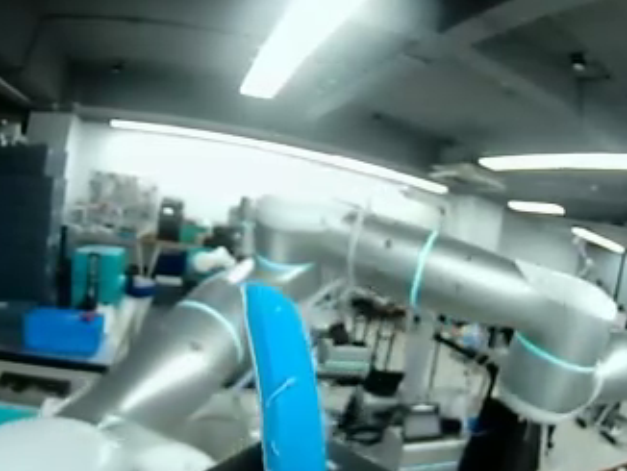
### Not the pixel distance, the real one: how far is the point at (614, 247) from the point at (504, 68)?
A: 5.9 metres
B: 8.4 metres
A

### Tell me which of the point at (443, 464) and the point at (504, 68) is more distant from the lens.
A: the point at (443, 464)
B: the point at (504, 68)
B

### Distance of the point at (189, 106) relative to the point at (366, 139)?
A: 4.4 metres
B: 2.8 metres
B

